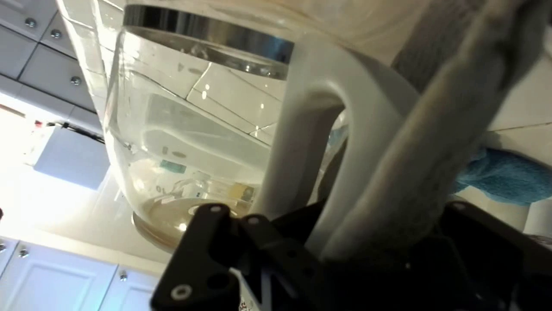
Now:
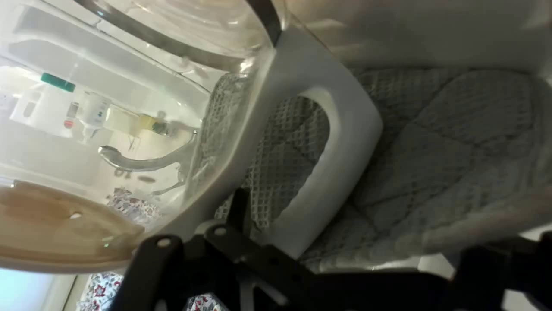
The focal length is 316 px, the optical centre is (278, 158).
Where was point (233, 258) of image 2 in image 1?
on the gripper
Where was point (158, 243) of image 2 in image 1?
on the gripper
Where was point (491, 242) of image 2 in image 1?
on the gripper
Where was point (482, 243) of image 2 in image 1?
on the gripper
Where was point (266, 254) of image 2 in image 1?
on the gripper
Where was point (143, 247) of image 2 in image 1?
on the gripper
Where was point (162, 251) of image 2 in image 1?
on the gripper
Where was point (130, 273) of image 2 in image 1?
on the gripper
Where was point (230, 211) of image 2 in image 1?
on the gripper
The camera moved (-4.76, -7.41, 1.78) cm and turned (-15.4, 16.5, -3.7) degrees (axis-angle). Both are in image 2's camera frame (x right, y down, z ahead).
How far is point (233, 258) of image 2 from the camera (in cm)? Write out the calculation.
Match in image 1: it moves with the camera, so can't triangulate
Depth ~ 9.8 cm
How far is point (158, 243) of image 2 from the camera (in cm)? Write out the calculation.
Match in image 1: it moves with the camera, so can't triangulate
Depth ~ 10.5 cm
